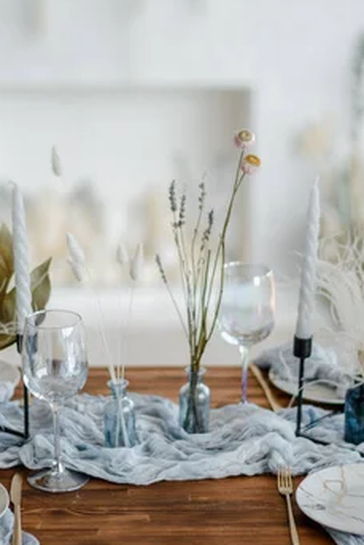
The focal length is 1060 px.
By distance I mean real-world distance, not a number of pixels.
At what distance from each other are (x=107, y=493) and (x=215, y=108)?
8.92 feet

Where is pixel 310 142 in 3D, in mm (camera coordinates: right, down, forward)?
(457, -463, 3763)

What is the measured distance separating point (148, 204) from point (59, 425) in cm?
256

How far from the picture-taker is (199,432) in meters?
1.58

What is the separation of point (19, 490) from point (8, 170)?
2693mm

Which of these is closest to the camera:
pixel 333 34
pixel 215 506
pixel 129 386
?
pixel 215 506

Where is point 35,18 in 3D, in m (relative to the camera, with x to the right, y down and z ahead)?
(-0.51, -0.89, 3.64)

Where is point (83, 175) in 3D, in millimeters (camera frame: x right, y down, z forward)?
(-371, -365, 3959)

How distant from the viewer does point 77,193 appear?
3958 mm

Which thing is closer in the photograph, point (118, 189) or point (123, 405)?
point (123, 405)

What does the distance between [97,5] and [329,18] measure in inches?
32.1

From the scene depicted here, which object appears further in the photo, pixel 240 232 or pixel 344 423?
pixel 240 232

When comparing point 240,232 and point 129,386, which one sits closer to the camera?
point 129,386

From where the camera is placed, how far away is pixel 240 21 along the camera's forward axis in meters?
3.69

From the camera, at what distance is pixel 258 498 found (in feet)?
4.60

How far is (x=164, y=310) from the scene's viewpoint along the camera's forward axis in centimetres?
389

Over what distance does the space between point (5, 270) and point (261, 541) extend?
59 cm

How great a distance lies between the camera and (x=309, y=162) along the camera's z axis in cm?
380

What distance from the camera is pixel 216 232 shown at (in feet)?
12.3

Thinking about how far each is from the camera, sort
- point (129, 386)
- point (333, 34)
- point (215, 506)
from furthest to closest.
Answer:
point (333, 34) > point (129, 386) > point (215, 506)

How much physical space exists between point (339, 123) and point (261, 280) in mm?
2241

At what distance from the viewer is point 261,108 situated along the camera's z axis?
148 inches

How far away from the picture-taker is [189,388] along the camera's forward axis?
5.16ft
